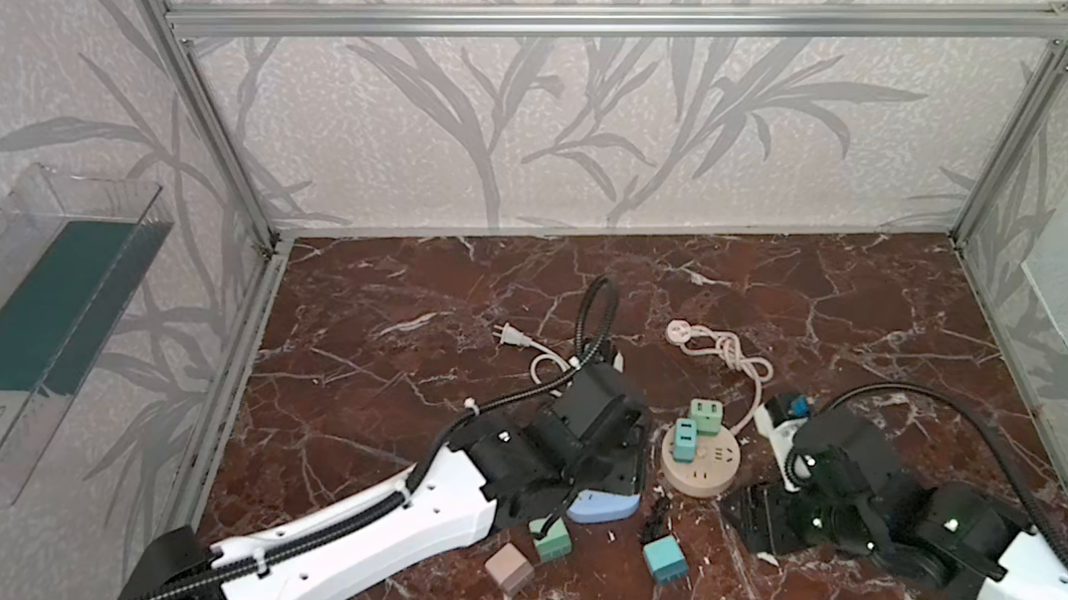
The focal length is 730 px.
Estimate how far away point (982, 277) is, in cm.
124.5
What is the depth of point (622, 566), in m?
0.885
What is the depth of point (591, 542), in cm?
90.3
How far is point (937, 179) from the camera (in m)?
1.207
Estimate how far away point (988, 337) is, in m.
1.113
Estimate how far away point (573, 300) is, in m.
1.157
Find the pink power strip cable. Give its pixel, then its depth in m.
(696, 341), 1.096 m
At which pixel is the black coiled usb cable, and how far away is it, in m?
(659, 522), 0.907 m
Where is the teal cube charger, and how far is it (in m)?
(668, 564), 0.862 m
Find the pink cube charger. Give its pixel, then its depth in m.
(510, 570), 0.854 m
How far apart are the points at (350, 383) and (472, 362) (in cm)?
17.5
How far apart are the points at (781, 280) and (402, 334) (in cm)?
60.7
